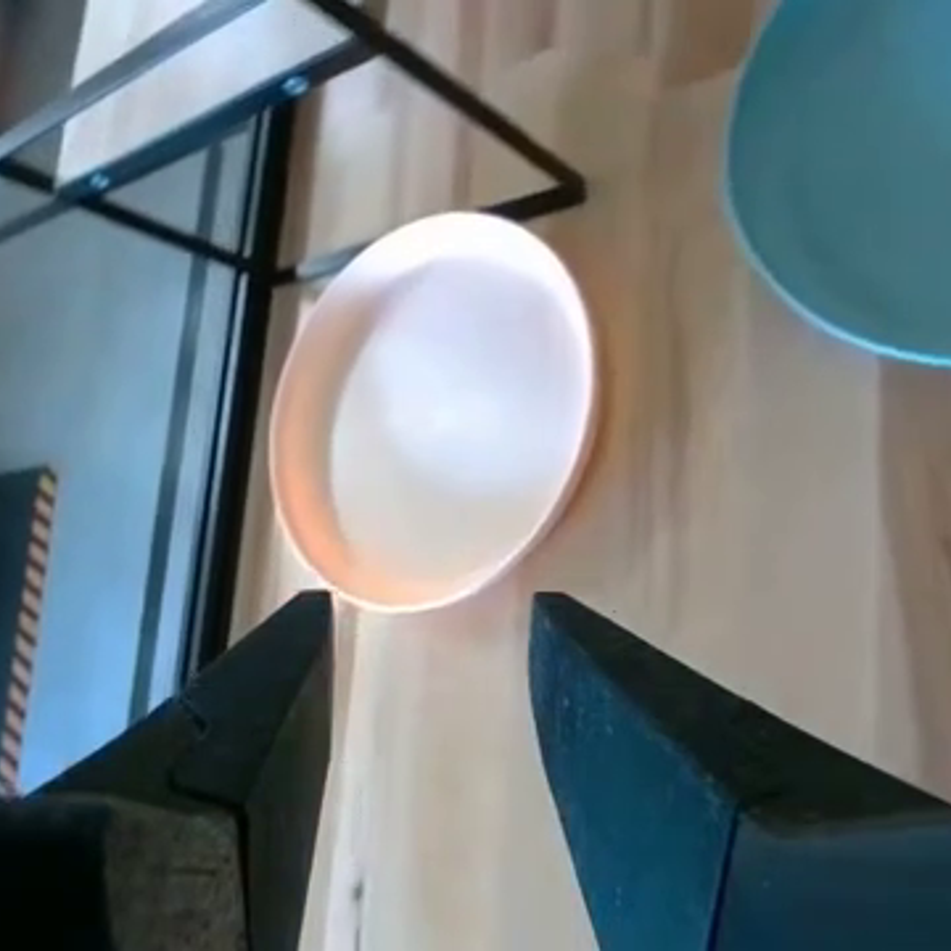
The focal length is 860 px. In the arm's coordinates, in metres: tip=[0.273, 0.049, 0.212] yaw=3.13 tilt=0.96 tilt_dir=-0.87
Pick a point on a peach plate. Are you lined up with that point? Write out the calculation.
Peach plate: at (437, 410)
Going straight down, the gripper lands at: (890, 711)
Error right in the picture ≈ -0.167 m
Error up in the picture ≈ 0.147 m
Picture right, in the arm's axes = (cos(yaw), sin(yaw)) = (cos(3.13), sin(3.13)) = (-1.000, 0.012)
Picture up, in the arm's axes = (-sin(yaw), cos(yaw)) = (-0.012, -1.000)
Move = error right × picture right + error up × picture up = -0.167 × (-1.000, 0.012) + 0.147 × (-0.012, -1.000) = (0.165, -0.149) m
Goal = tip + move = (0.273, 0.049) + (0.165, -0.149) = (0.438, -0.100) m
Length of the move = √(0.165² + (-0.149)²) = 0.222 m
Lined up (within 0.02 m)? 0.222 ≥ 0.02, so no
